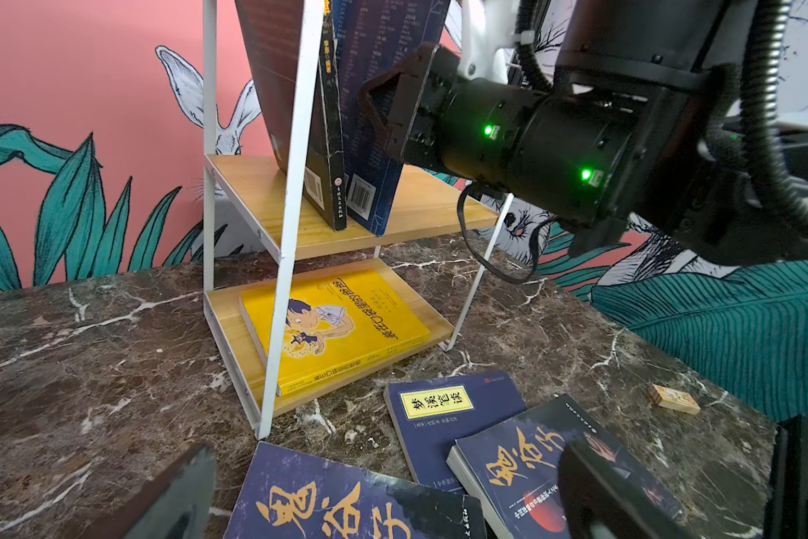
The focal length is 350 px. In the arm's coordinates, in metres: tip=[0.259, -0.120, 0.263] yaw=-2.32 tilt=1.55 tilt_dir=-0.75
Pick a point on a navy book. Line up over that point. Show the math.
Navy book: at (381, 39)
Spot straight below the gripper: below the image
Offset right in the image ≈ -0.017 m
Offset up in the image ≈ 0.252 m
Image right, in the arm's axes = (cos(yaw), sin(yaw)) = (cos(-2.32), sin(-2.32)) = (-0.681, -0.732)
Image up, in the arm's axes = (-sin(yaw), cos(yaw)) = (0.732, -0.681)
Move = offset right × image right + offset up × image up = -0.017 × (-0.681, -0.732) + 0.252 × (0.732, -0.681) = (0.196, -0.159) m
New position = tip + move = (0.259, -0.120) + (0.196, -0.159) = (0.455, -0.279) m
Distance to move = √(0.196² + (-0.159)²) = 0.252 m
Lined up before moving (within 0.02 m)? 0.252 ≥ 0.02, so no
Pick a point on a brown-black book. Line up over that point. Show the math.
Brown-black book: at (272, 66)
Spot straight below the gripper: below the image
Offset right in the image ≈ -0.098 m
Offset up in the image ≈ 0.255 m
Image right, in the arm's axes = (cos(yaw), sin(yaw)) = (cos(-2.32), sin(-2.32)) = (-0.681, -0.732)
Image up, in the arm's axes = (-sin(yaw), cos(yaw)) = (0.732, -0.681)
Move = offset right × image right + offset up × image up = -0.098 × (-0.681, -0.732) + 0.255 × (0.732, -0.681) = (0.253, -0.102) m
New position = tip + move = (0.259, -0.120) + (0.253, -0.102) = (0.512, -0.222) m
Distance to move = √(0.253² + (-0.102)²) = 0.273 m
Lined up before moving (within 0.02 m)? 0.273 ≥ 0.02, so no
